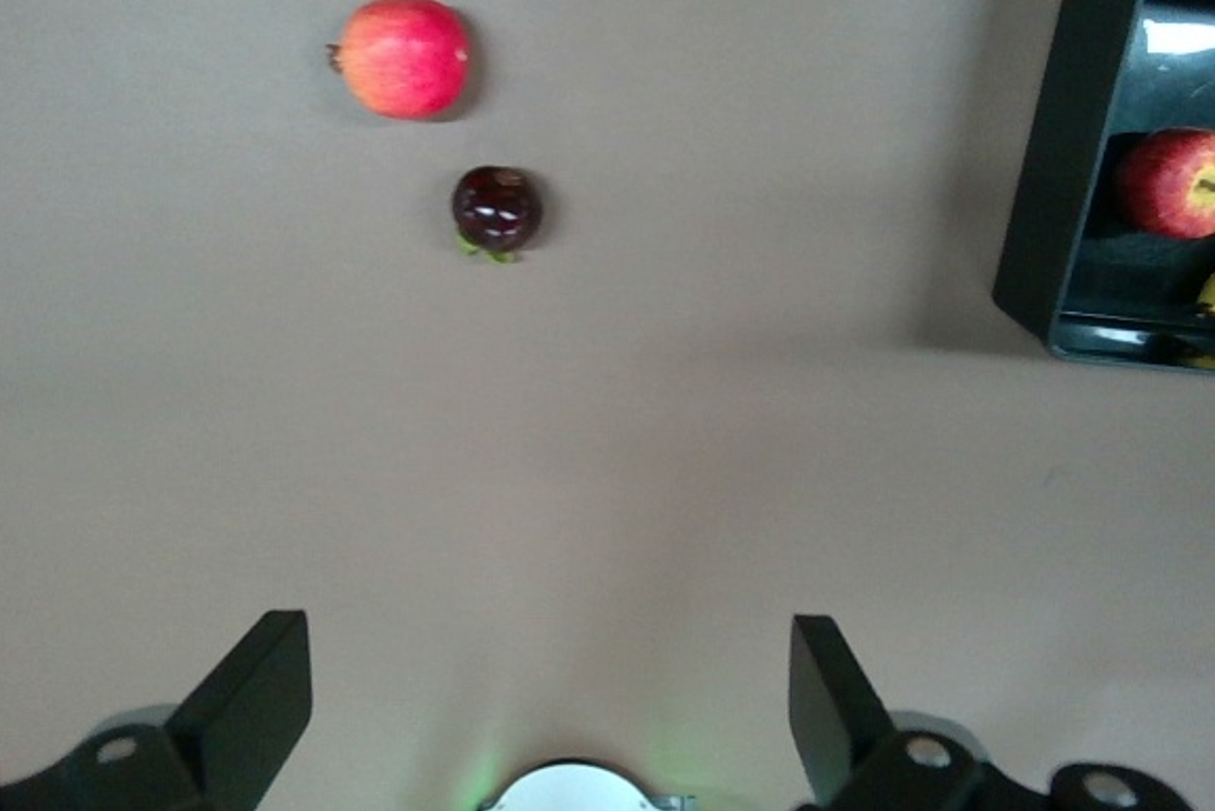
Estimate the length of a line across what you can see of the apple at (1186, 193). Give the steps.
Actual span ≈ 6.9 cm
Edges: (1186, 127), (1186, 236)
Apparent span = 236 − 127 = 109 px
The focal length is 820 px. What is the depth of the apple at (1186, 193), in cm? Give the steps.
Depth = focal length × actual span / apparent span = 820 × 6.9 / 109 = 51.9 cm
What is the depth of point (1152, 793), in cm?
9.5
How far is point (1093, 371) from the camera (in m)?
0.609
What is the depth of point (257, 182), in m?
0.582
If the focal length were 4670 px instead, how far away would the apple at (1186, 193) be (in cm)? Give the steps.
Depth = focal length × actual span / apparent span = 4670 × 6.9 / 109 = 295.6 cm
